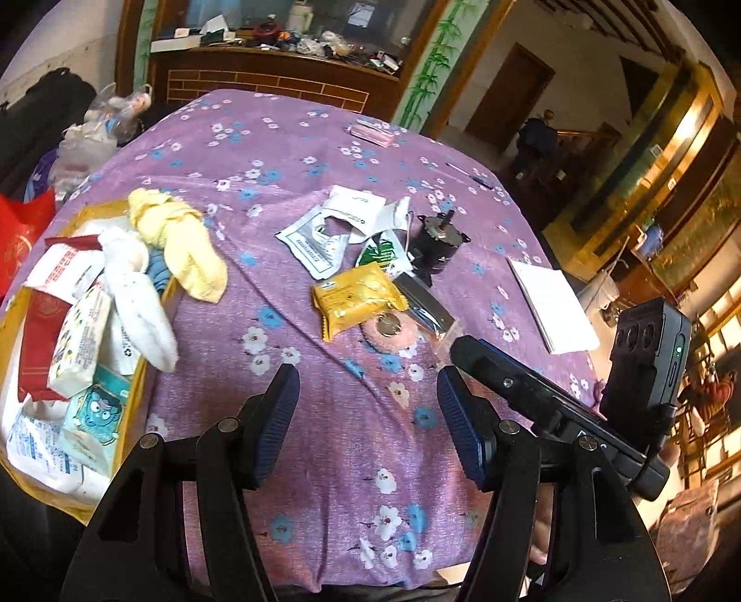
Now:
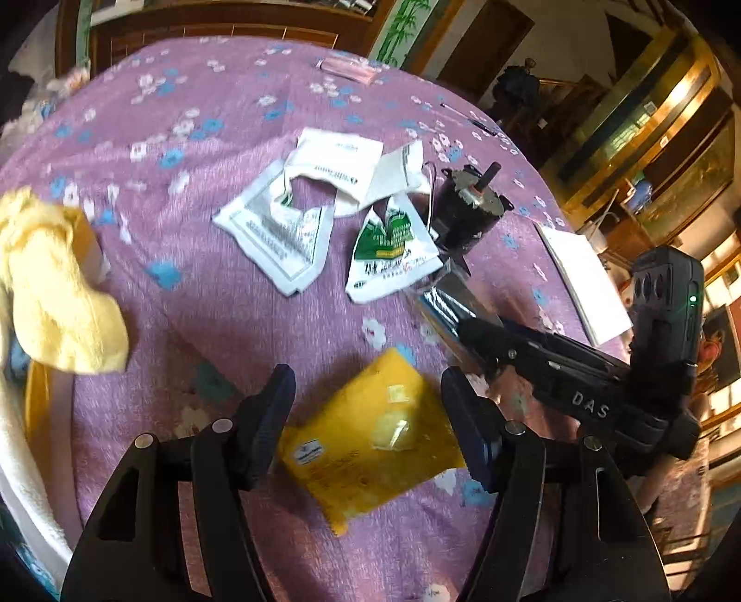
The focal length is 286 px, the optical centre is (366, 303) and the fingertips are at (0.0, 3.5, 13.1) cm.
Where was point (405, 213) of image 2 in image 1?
[390, 242]
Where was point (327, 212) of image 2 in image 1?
[344, 237]
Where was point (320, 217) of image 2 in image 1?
[339, 240]
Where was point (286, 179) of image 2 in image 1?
[322, 217]
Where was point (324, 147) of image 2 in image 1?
[346, 199]
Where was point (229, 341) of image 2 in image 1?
[282, 297]
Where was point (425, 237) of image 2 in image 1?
[404, 257]
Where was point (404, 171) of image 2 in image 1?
[393, 216]
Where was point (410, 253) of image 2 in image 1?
[393, 267]
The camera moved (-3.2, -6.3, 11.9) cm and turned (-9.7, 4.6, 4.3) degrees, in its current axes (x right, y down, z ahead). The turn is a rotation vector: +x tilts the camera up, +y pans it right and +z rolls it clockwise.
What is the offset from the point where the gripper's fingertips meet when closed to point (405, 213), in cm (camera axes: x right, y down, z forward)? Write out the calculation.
Same point in image 1: (390, 242)
Lens distortion: small
With the camera's turn undone = (390, 242) rotated by (9.7, -4.6, -4.3) degrees = (361, 188)
Shift in x = 361 - 405 = -44 px
Pixels from centre = 361 - 366 = -5 px
Depth = (focal length · move right - pixels from centre · move ahead) / shift = (286 · (-3.2) - (-5) · 11.9) / (-44) = (-915.2 - (-59.5)) / (-44) = -855.7 / (-44) = 19.4 cm
Right of the camera ≈ 2.7 cm
Down from the camera ≈ -6.4 cm
From the fingertips = (right, down, depth) - fingertips = (2.7, -6.4, 19.4) - (0.0, 3.5, 13.1) = (2.7, -9.9, 6.3) cm
Between the fingers? no
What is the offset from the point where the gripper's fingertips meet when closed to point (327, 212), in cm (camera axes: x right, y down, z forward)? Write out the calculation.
Same point in image 1: (344, 237)
Lens distortion: too large to triangulate
Depth by eye ≈ 16.9 cm
Right of the camera ≈ -2.4 cm
Down from the camera ≈ -5.6 cm
From the fingertips = (right, down, depth) - fingertips = (-2.4, -5.6, 16.9) - (0.0, 3.5, 13.1) = (-2.4, -9.1, 3.8) cm
Between the fingers? no
